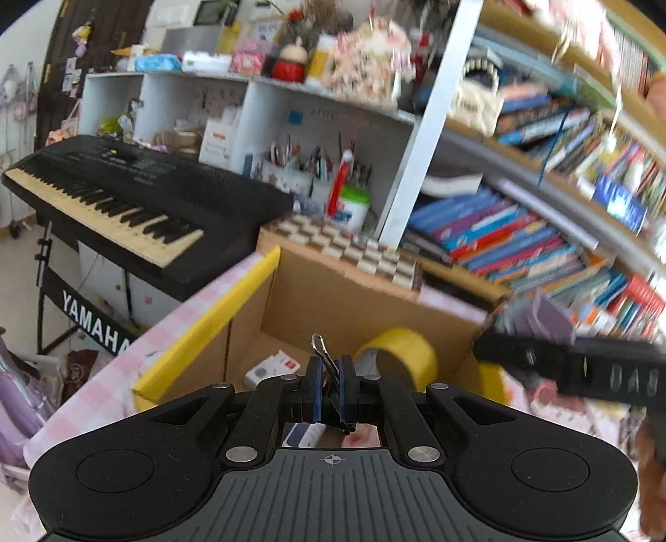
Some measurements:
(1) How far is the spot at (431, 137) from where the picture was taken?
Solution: Its depth is about 0.495 meters.
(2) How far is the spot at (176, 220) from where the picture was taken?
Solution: Its depth is about 0.494 meters.
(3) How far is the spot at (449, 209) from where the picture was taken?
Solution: Its depth is about 0.624 meters.
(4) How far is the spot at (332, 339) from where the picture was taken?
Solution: Its depth is about 0.339 meters.
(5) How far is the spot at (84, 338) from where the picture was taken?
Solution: Its depth is about 0.919 meters.
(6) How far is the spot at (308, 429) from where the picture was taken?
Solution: Its depth is about 0.232 meters.
